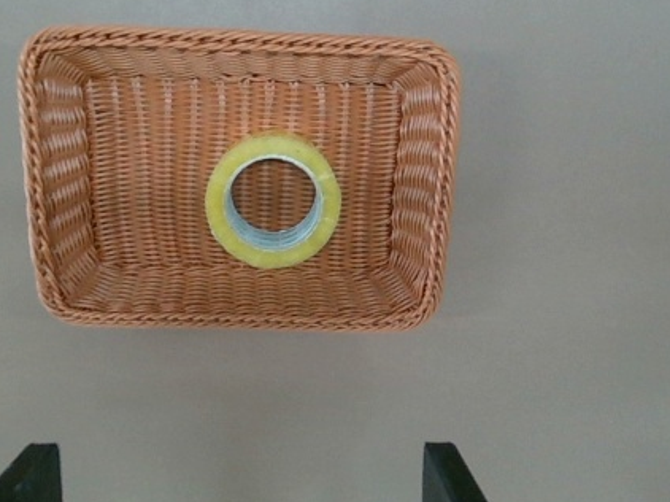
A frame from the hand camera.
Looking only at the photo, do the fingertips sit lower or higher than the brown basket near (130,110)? The fingertips are lower in the photo.
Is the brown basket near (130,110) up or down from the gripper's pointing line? For pointing at the brown basket near (130,110), the required vertical shift in gripper coordinates is up.
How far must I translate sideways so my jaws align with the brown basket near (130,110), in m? For the brown basket near (130,110): 0.122 m to the left.
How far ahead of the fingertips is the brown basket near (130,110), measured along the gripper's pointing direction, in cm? Roughly 38.2 cm.
